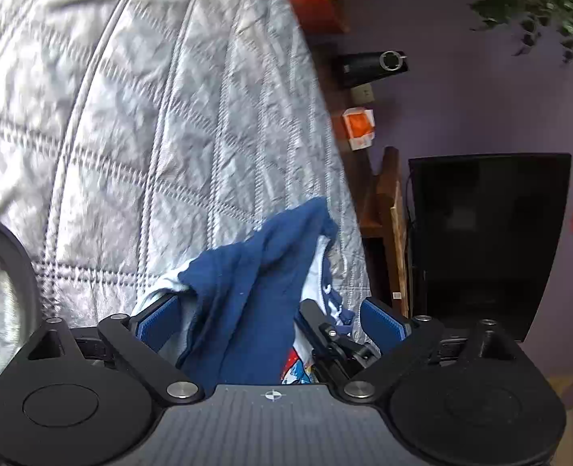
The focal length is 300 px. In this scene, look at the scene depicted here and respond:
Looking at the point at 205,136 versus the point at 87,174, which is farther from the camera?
the point at 205,136

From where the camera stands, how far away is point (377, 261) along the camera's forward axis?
3.621 feet

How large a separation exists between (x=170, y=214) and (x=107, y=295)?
0.057m

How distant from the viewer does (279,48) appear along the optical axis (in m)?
0.276

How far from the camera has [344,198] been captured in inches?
16.64

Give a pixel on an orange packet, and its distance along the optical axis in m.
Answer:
(360, 126), 0.934 m

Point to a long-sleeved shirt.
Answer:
[249,283]

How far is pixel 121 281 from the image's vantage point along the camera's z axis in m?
0.126

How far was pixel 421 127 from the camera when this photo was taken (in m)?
1.093

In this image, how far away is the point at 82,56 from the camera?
100mm

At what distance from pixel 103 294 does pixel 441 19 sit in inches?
47.34

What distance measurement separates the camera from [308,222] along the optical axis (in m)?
0.282

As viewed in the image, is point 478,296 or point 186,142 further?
point 478,296

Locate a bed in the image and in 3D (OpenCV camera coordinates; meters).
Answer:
(152, 122), at (-0.072, -0.060, 0.144)

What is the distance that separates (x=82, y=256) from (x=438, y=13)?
119.5 centimetres

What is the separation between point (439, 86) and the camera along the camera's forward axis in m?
0.955

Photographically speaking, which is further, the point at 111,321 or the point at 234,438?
the point at 111,321

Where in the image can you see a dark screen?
(486, 238)

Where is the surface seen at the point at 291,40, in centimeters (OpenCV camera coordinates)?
(0.8, -22.7, 30.2)

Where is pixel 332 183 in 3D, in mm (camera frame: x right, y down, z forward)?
(60, -64, 383)

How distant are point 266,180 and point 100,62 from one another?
161 mm
